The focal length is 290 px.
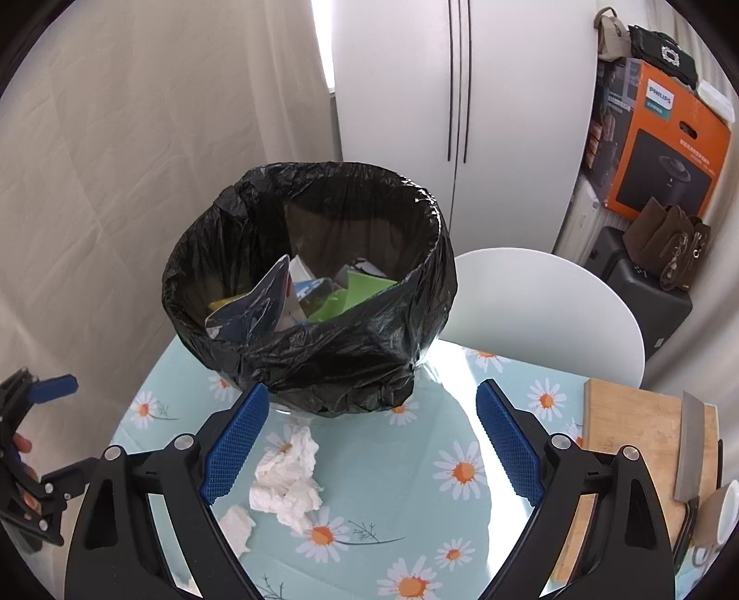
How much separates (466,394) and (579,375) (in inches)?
6.61

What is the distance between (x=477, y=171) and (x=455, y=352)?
92.9 cm

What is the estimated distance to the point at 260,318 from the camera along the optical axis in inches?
7.39

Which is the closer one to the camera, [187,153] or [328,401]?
[328,401]

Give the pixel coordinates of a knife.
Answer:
(693,443)

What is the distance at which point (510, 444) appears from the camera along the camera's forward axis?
0.076 m

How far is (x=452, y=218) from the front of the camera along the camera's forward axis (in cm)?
118.1

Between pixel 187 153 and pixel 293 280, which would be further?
pixel 187 153

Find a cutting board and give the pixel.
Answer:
(635, 415)

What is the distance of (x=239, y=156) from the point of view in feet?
2.072

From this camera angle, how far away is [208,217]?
0.247 metres

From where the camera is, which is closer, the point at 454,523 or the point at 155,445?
the point at 454,523

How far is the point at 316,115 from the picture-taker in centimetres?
88.1

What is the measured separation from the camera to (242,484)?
0.242 metres

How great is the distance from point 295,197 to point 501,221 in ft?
3.456

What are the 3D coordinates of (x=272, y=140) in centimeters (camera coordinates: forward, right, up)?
(72.2, -29.2, 50.5)

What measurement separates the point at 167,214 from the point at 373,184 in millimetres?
502

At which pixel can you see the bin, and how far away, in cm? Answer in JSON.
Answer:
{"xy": [310, 296], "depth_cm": 26.3}

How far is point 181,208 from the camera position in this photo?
0.519 metres

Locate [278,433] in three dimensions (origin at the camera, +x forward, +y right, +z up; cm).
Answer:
(28.3, -10.1, -14.1)
